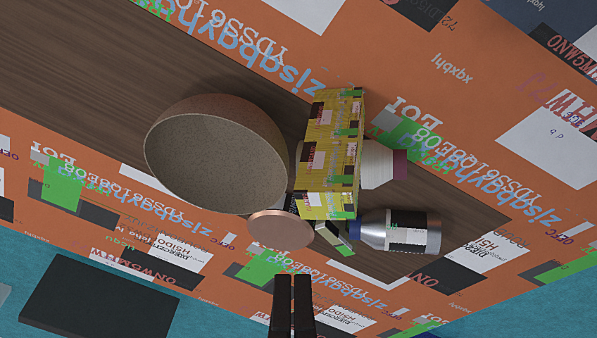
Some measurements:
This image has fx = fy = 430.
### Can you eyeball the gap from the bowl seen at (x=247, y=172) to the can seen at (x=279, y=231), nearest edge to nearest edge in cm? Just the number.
4.8

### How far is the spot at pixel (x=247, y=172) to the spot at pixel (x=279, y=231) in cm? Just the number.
9.6

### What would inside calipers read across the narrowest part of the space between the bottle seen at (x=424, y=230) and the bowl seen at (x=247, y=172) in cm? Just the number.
10.8

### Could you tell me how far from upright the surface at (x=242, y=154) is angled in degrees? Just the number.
50

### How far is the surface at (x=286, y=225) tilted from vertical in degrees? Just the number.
90

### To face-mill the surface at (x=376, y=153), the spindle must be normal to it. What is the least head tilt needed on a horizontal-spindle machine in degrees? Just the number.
13

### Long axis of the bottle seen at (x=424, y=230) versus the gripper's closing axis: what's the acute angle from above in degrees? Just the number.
6

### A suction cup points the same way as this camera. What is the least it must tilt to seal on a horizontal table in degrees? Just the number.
48

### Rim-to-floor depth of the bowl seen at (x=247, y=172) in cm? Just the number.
6.5

